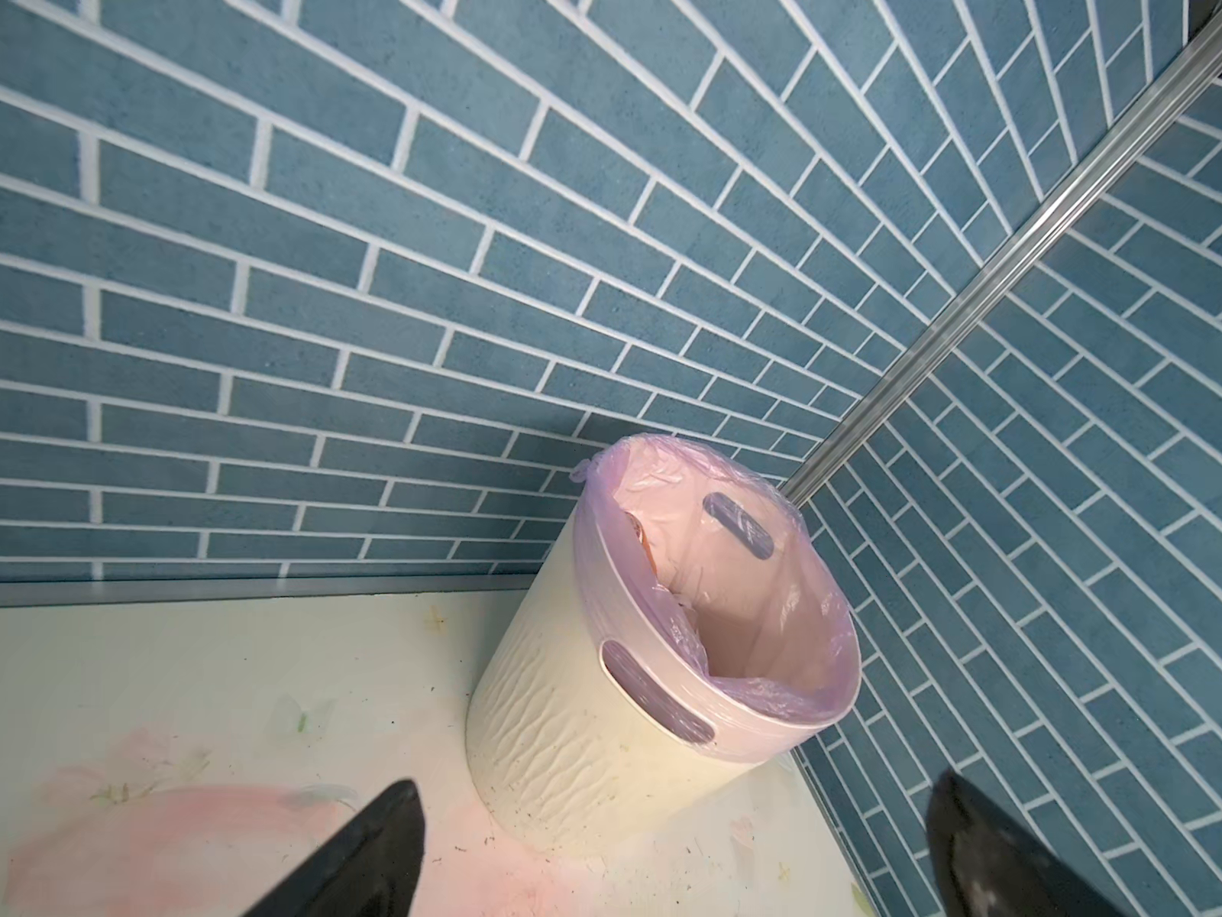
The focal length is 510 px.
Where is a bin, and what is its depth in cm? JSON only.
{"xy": [679, 651], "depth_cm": 30.2}
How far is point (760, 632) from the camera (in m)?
0.50
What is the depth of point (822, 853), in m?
0.67
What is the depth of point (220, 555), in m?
0.46
